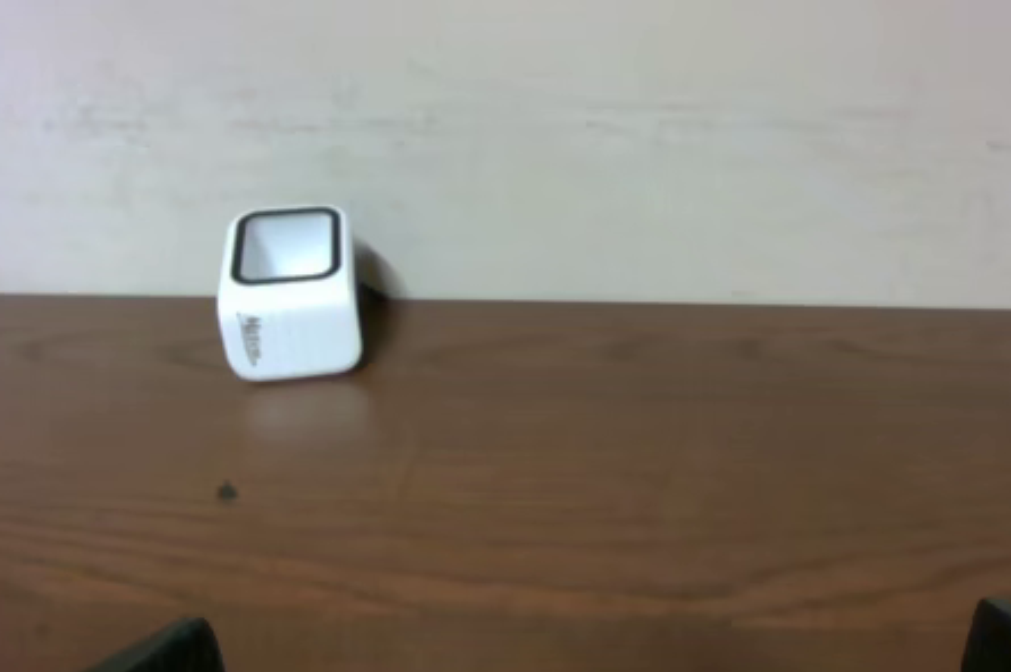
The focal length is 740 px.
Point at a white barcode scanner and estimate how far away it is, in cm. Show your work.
Location: (285, 287)
Endpoints: (216, 300), (354, 286)
Apparent span = sqrt((354 - 216)^2 + (300 - 286)^2) = 139 px
Actual span: about 8.6 cm
Depth = focal length * actual span / apparent span = 740 * 8.6 / 139 = 45.8 cm
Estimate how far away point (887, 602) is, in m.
0.322
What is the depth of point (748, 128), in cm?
52.0
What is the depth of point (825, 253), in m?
0.562
